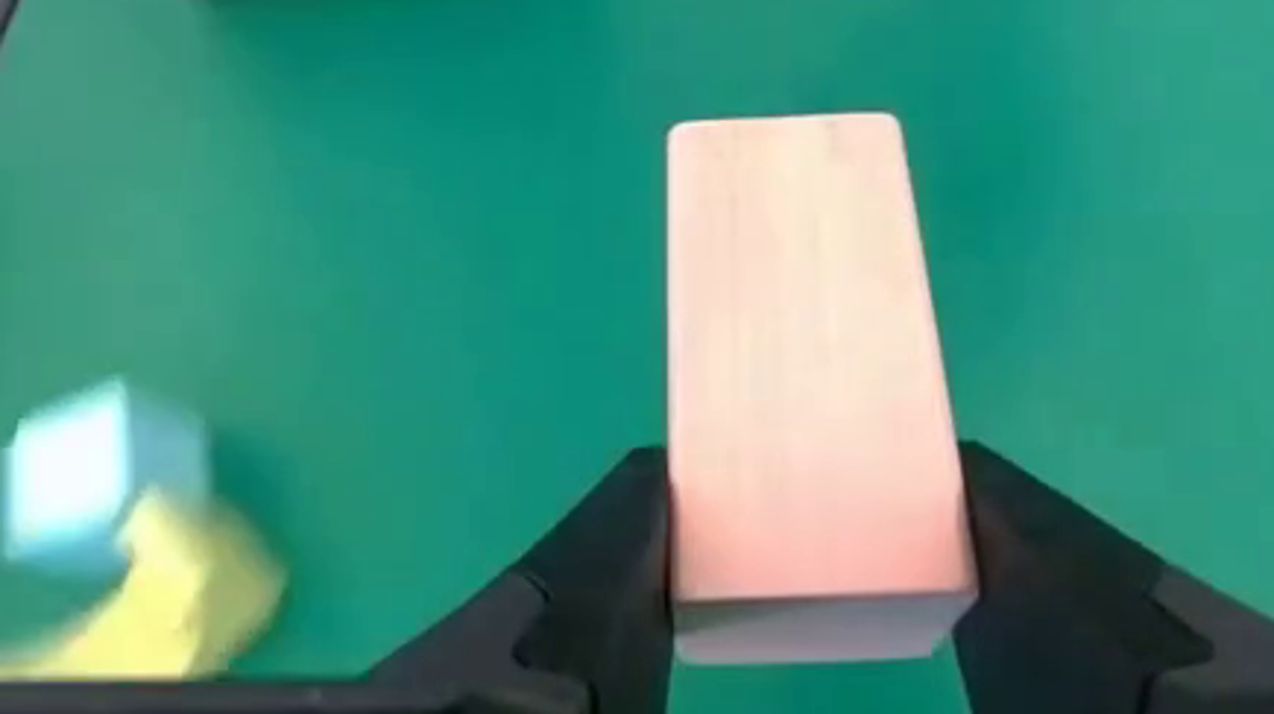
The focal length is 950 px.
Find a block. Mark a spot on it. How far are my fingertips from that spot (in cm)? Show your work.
Where the fingertips would meet: pixel (793, 485), depth ≈ 10.9 cm
Block: pixel (824, 577), depth ≈ 8.7 cm
Forward = object depth − fingertip depth = 8.7 − 10.9 = -2.2 cm
Right of the fingertips ≈ 0.1 cm
Down from the fingertips ≈ 0.5 cm
Total distance = √(forward² + right² + down²) = √((-2.2)² + 0.1² + 0.5²) = 2.3 cm
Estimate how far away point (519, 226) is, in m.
0.256
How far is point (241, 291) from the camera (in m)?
0.267
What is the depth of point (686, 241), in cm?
10.8
